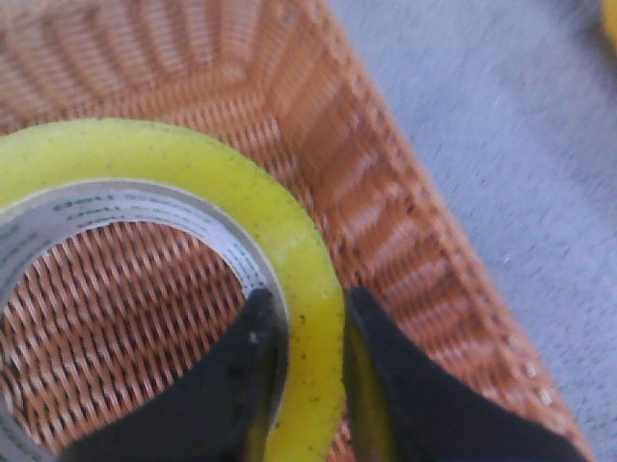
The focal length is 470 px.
<question>Could you check which is nearer to the camera, the spot at column 440, row 70 or the yellow tape roll seen at column 174, row 164?</question>
<answer>The yellow tape roll seen at column 174, row 164</answer>
<question>Could you check which is nearer to the camera, the spot at column 431, row 445 or the spot at column 386, row 122?</question>
<answer>The spot at column 431, row 445</answer>
<question>Could you check which is nearer to the camera, the spot at column 277, row 141 or the spot at column 21, row 389?</question>
<answer>The spot at column 21, row 389</answer>
<question>distance from camera to the spot at column 85, row 89 in cm?</question>
<answer>26.8 cm</answer>
<question>The spot at column 328, row 115: more than 10 cm from the lens or not? Return a boolean.</question>
<answer>True</answer>
